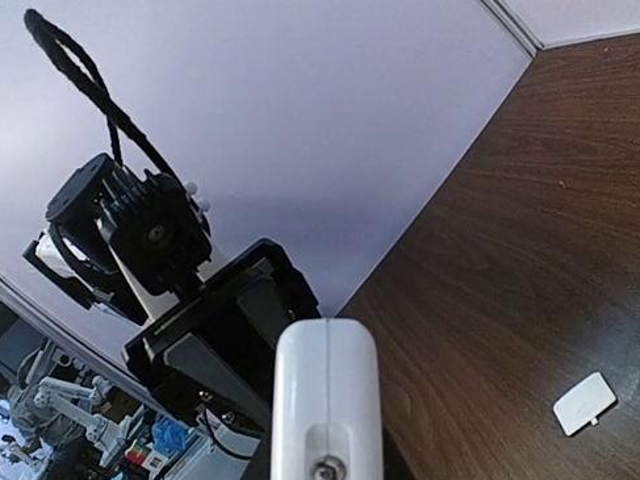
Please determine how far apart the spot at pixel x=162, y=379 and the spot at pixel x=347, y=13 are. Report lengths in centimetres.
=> 68.8
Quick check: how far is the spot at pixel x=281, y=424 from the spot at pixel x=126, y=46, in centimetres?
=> 75.0
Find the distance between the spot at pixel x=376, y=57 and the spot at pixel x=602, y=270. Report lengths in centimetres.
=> 53.3
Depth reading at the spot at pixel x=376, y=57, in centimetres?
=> 73.0
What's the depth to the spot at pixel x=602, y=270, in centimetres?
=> 36.6
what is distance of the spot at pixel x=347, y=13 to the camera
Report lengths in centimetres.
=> 70.3
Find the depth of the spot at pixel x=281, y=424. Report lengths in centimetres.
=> 6.4
